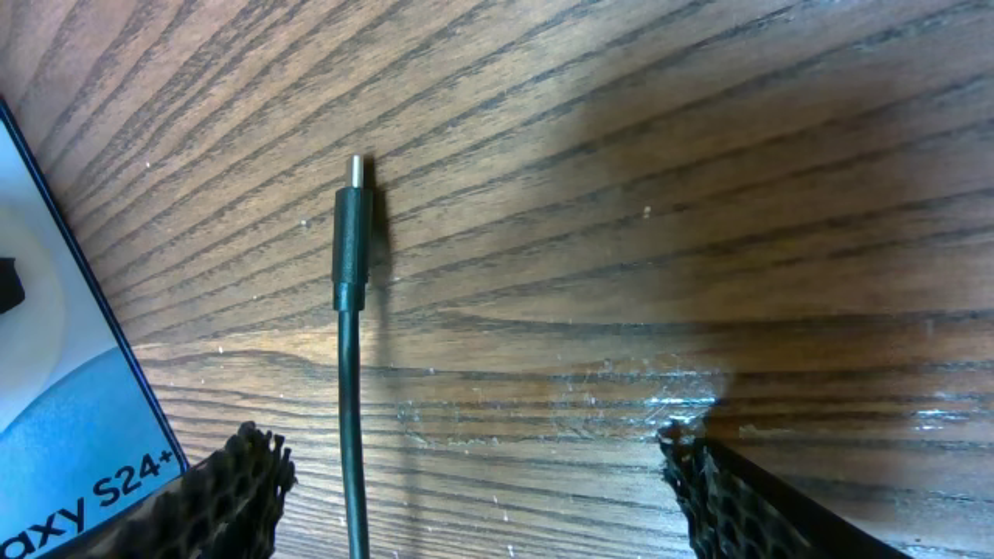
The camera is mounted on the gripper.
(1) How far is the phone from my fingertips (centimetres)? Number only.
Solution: 15.7
